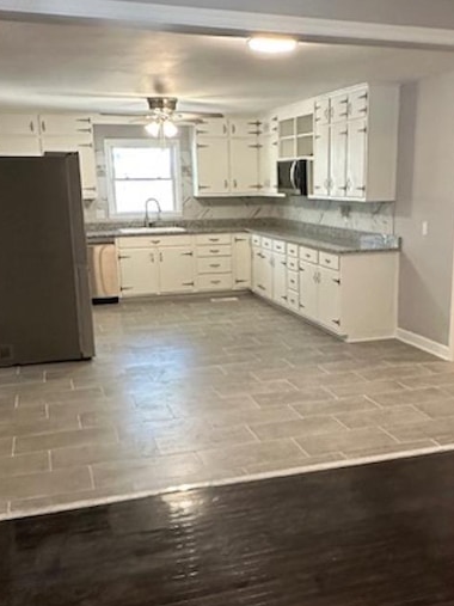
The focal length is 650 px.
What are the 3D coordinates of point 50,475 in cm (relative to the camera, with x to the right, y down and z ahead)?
(-95, 94, 354)

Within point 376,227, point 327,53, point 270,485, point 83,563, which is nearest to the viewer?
point 83,563

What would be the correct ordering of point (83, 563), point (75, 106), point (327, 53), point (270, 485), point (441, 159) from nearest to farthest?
point (83, 563)
point (270, 485)
point (327, 53)
point (441, 159)
point (75, 106)

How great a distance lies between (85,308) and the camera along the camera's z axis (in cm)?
576

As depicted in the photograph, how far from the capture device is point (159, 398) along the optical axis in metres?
4.72

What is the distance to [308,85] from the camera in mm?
6203

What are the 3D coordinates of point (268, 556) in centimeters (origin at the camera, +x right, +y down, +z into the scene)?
(17, 108, 267)

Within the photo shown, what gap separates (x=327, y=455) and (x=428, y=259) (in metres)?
2.80

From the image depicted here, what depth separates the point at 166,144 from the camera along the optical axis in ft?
30.5

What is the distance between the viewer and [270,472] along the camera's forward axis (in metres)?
3.45

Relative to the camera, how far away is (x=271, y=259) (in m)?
8.06

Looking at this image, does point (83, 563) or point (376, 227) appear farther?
point (376, 227)

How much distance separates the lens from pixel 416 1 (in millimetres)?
2836

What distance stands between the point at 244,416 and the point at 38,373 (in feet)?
6.67

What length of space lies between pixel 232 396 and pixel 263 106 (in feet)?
14.5

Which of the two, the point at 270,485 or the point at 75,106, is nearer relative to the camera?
the point at 270,485

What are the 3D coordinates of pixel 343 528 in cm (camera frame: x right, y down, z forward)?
(53, 103, 286)

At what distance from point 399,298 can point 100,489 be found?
392 centimetres

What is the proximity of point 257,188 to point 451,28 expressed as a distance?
247 inches

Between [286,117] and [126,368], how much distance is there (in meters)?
4.03

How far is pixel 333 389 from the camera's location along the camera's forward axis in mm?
4819

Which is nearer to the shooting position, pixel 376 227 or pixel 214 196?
pixel 376 227

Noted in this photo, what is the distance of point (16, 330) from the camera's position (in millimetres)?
5639
